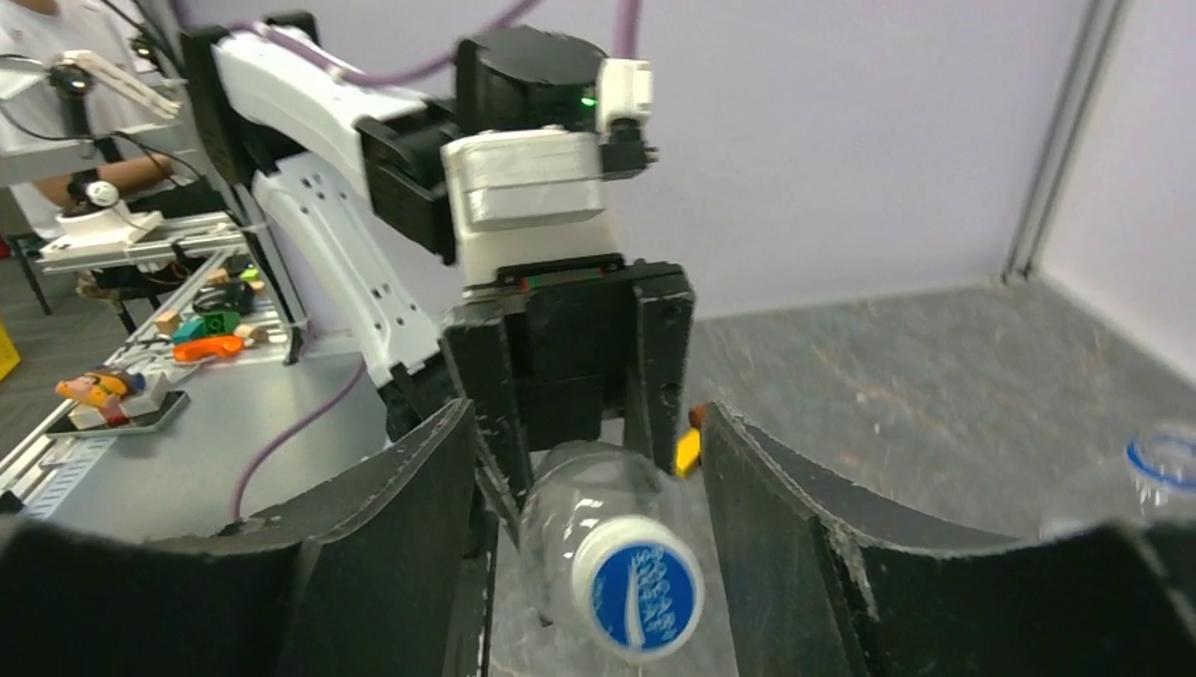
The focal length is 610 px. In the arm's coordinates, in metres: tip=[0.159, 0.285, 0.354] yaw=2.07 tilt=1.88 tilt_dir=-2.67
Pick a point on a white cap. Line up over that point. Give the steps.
White cap: at (636, 571)
Going straight down, the gripper lands at: (601, 528)
Error right in the image ~ 0.009 m
Error up in the image ~ -0.028 m
Image right, in the arm's axes = (cos(yaw), sin(yaw)) = (cos(2.07), sin(2.07)) = (-0.479, 0.878)
Image up, in the arm's axes = (-sin(yaw), cos(yaw)) = (-0.878, -0.479)
Move = error right * image right + error up * image up = 0.009 * (-0.479, 0.878) + (-0.028) * (-0.878, -0.479) = (0.020, 0.021) m
New position = tip + move = (0.159, 0.285) + (0.020, 0.021) = (0.179, 0.306) m
Distance to move = sqrt(0.020**2 + 0.021**2) = 0.029 m
Lined up before the move (within 0.02 m)? 0.029 >= 0.02, so no
